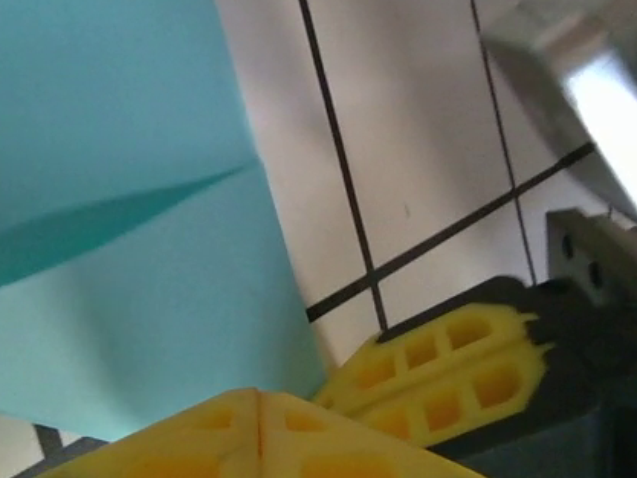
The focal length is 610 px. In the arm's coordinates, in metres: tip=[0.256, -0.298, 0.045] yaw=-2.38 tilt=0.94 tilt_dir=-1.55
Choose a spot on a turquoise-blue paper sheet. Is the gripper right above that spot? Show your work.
Turquoise-blue paper sheet: at (17, 219)
Where the gripper would land: (128, 398)
Offset right in the image ~ -0.025 m
Offset up in the image ~ 0.033 m
Image right, in the arm's axes = (cos(yaw), sin(yaw)) = (cos(-2.38), sin(-2.38)) = (-0.724, -0.690)
Image up, in the arm's axes = (-sin(yaw), cos(yaw)) = (0.690, -0.724)
Move = offset right * image right + offset up * image up = -0.025 * (-0.724, -0.690) + 0.033 * (0.690, -0.724) = (0.041, -0.007) m
Goal = tip + move = (0.256, -0.298) + (0.041, -0.007) = (0.297, -0.305) m
Distance to move = sqrt(0.041**2 + (-0.007)**2) = 0.042 m
Lined up (within 0.02 m)? 0.042 >= 0.02, so no
